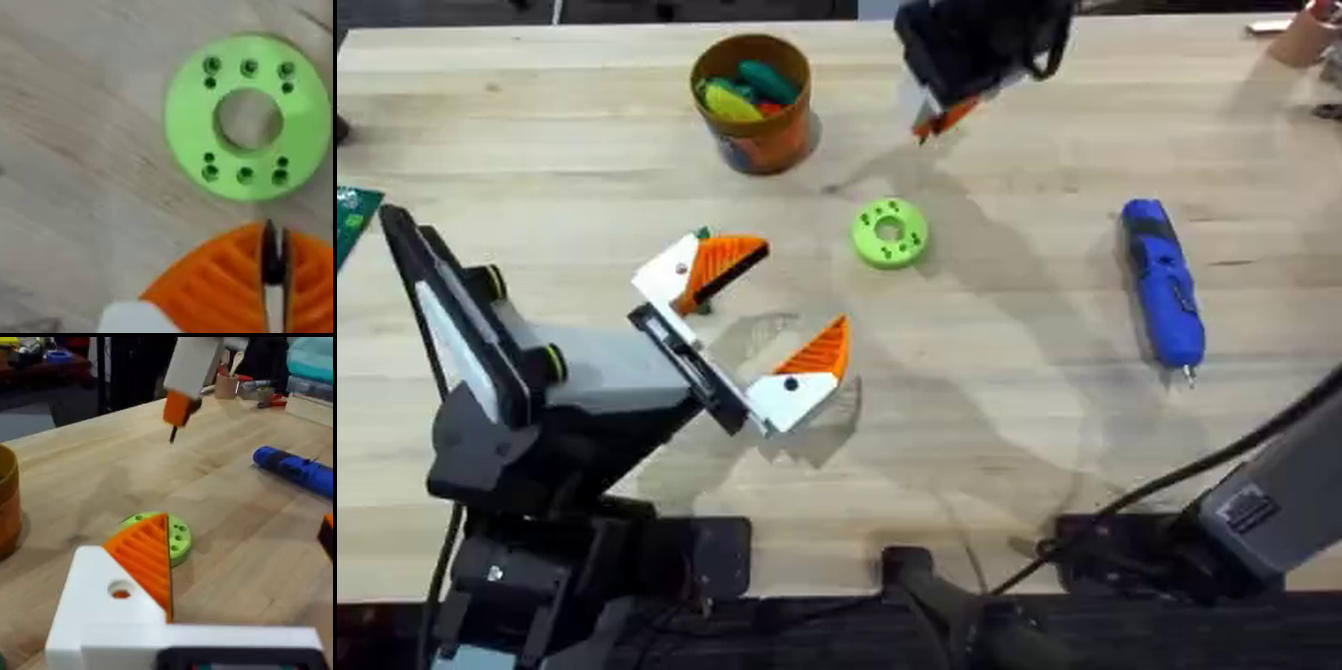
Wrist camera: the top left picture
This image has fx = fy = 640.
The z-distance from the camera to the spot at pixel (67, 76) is 37 centimeters.
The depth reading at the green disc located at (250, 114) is 36 centimeters.
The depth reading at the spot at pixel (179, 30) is 35 centimeters.
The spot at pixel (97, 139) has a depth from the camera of 38 centimeters.
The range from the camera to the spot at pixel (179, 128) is 36 centimeters.
